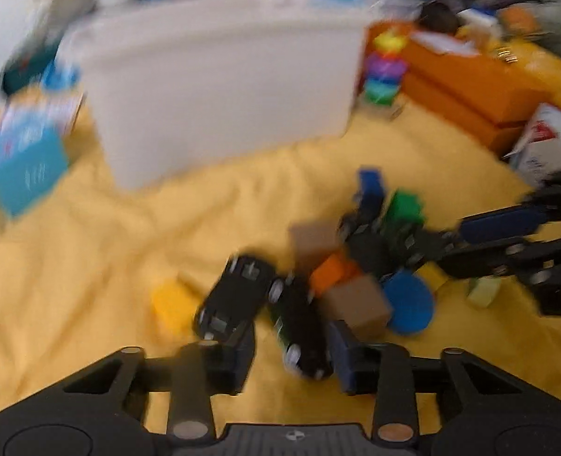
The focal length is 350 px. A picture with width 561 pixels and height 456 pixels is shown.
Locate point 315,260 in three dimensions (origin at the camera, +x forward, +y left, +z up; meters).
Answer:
(0.207, -0.021, -0.020)

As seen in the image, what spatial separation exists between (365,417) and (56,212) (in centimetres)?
28.2

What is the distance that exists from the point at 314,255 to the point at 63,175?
258 millimetres

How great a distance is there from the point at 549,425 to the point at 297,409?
138 millimetres

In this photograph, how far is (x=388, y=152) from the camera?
32.9 centimetres

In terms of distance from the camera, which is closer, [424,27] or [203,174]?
[203,174]

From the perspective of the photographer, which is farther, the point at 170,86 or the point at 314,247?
the point at 170,86

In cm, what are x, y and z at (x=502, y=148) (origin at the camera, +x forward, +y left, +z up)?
(34.7, -26.4, 10.0)

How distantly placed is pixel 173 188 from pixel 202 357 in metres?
0.209

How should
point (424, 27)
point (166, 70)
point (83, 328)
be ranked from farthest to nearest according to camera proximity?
point (424, 27) → point (166, 70) → point (83, 328)

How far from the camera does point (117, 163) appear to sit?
0.256 m

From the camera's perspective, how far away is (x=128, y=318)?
0.630 feet

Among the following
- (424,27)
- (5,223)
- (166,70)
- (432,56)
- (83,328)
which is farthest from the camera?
(424,27)

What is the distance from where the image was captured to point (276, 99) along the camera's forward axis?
0.931 feet

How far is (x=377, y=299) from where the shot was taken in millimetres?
184

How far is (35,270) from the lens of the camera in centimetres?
21.2

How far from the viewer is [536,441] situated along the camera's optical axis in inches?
1.64

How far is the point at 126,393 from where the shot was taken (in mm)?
69

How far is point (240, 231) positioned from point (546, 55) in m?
0.473

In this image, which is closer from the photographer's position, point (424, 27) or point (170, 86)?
point (170, 86)

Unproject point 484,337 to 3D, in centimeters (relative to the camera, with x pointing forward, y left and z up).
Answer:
(18.8, -13.2, -7.0)

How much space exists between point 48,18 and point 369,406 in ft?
2.231

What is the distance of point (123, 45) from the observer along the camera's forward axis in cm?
18.7
